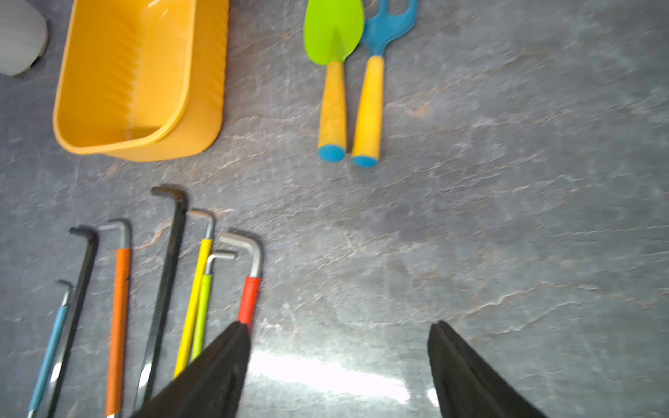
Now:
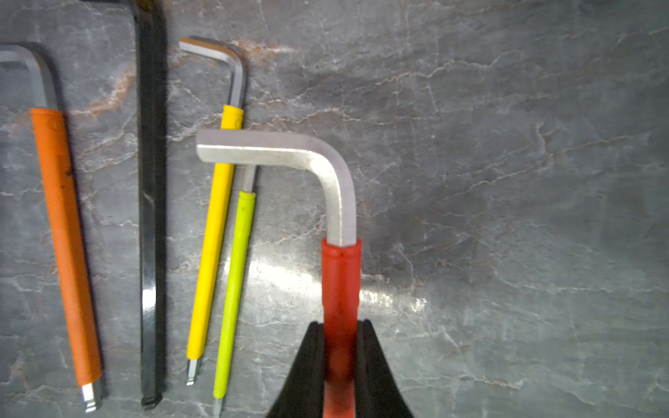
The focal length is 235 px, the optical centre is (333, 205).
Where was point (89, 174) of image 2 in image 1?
[136, 279]
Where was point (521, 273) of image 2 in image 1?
[353, 315]
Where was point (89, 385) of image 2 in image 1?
[110, 415]
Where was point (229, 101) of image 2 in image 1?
[205, 235]
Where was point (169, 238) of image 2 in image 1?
[169, 312]
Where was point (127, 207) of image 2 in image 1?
[151, 294]
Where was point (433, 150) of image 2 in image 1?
[297, 250]
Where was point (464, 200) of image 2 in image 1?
[316, 275]
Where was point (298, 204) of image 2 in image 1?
[235, 286]
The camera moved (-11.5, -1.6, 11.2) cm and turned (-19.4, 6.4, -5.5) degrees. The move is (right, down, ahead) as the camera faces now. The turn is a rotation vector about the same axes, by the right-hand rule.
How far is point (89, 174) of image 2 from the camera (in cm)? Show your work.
Same point in image 1: (136, 279)
Lens distortion: small
Without the rotation = (136, 279) rotated by (19.4, -6.4, 5.5) degrees = (92, 179)
Parallax in y = 179 - 174 = 5 px, too small to triangulate
Estimated depth ~ 13.7 cm
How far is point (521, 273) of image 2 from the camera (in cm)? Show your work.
Same point in image 1: (353, 315)
Lens distortion: small
Without the rotation = (353, 315) rotated by (19.4, -6.4, 5.5) degrees = (320, 228)
Parallax in x = 320 - 521 = -201 px
Pixels from centre = 320 - 333 = -13 px
Depth = (focal length * move right - pixels from centre * move ahead) / parallax = (235 * (-11.5) - (-13) * 11.2) / (-201) = (-2702.5 - (-145.6)) / (-201) = -2556.9 / (-201) = 12.7 cm
